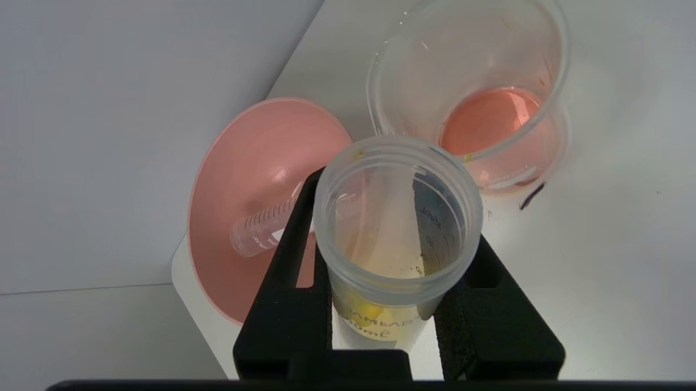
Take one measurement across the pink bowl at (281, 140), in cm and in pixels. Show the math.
Physical size ~ 14.6 cm
Opposite edges: (198, 281), (307, 101)
Size in pixels = sqrt((307 - 198)**2 + (281 - 101)**2) = 210 px
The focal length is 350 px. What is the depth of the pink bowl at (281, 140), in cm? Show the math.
Depth = focal length * physical size / size in pixels = 350 * 14.6 / 210 = 24.3 cm
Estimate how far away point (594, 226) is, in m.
0.199
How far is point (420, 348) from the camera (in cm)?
24.2
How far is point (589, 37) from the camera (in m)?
0.214
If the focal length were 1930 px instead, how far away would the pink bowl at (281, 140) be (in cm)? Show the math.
Depth = focal length * physical size / size in pixels = 1930 * 14.6 / 210 = 134.2 cm
